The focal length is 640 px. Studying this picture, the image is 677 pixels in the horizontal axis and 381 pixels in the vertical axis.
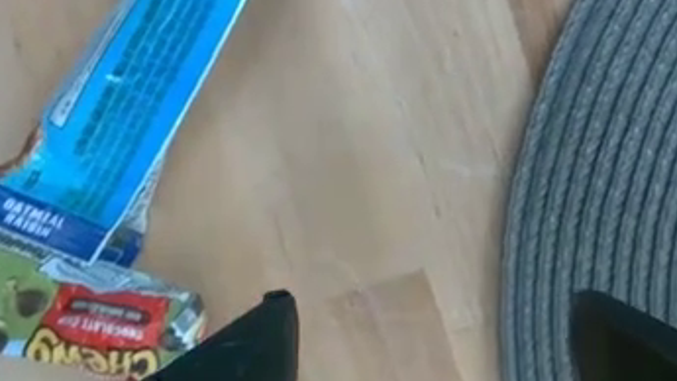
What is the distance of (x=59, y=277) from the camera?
0.562 feet

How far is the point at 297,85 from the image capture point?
0.591 feet

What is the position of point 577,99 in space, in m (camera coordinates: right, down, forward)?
(0.065, -0.025, 0.172)

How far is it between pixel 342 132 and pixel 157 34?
53mm

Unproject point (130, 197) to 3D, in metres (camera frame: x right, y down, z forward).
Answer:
(-0.054, 0.002, 0.172)

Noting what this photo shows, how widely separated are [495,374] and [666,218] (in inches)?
2.53

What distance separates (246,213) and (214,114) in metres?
0.03

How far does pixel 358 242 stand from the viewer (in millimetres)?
180

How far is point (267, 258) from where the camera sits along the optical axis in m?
0.18

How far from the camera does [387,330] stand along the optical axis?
180 mm

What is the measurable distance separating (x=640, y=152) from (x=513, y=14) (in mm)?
51

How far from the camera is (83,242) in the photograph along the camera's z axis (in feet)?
0.58

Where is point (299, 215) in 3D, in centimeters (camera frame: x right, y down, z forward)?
(-1.1, 0.7, 18.2)

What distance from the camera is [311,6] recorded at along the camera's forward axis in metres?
0.18

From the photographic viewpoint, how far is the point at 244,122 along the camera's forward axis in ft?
0.60

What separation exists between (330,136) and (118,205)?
0.192ft

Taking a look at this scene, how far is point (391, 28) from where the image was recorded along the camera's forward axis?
17.7 centimetres

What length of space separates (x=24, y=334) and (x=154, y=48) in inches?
3.10
